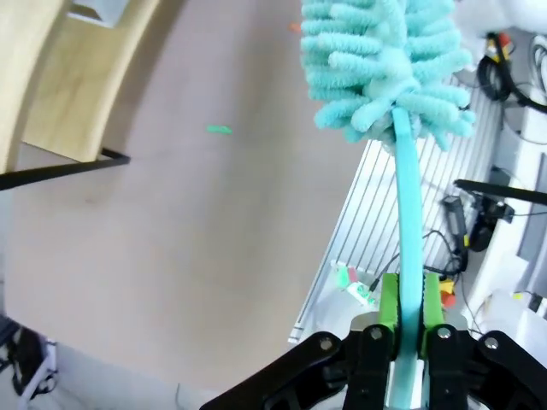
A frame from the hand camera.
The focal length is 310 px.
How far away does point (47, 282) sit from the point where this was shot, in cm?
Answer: 39.6 centimetres
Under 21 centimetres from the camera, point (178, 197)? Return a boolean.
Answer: False
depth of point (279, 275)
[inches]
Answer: 21.0 inches
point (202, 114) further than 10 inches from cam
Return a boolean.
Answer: True
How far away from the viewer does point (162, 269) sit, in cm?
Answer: 47.0 centimetres
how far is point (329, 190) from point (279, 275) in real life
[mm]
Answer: 174 millimetres
